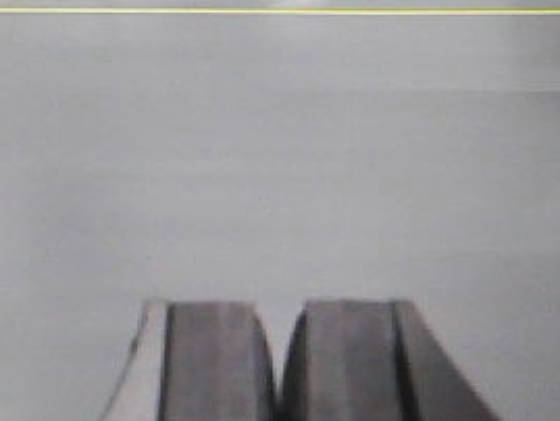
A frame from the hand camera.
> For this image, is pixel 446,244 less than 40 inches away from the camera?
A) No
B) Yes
A) No
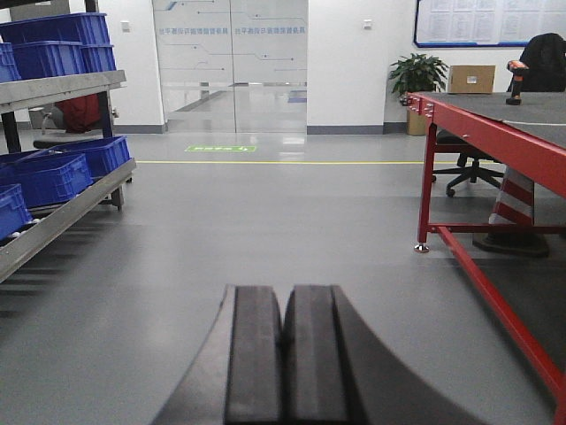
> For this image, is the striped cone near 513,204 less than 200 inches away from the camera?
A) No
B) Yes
B) Yes
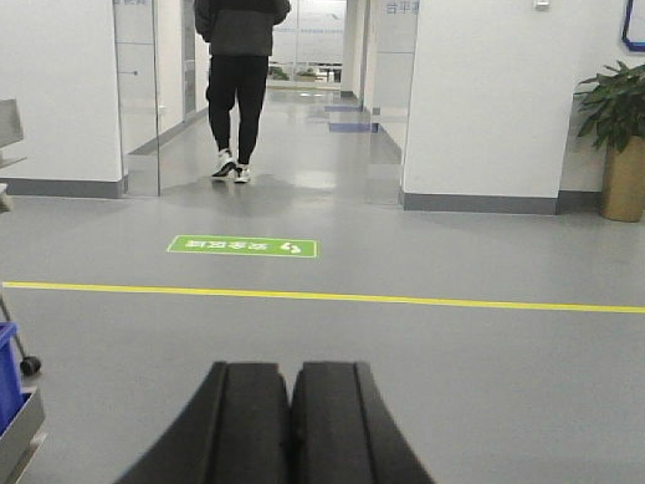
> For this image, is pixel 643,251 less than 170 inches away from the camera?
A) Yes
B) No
A) Yes
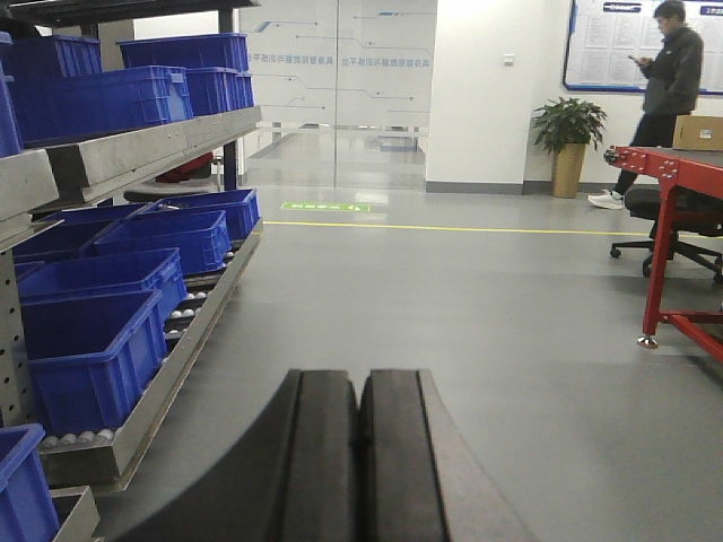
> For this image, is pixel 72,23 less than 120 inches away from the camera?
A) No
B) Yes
B) Yes
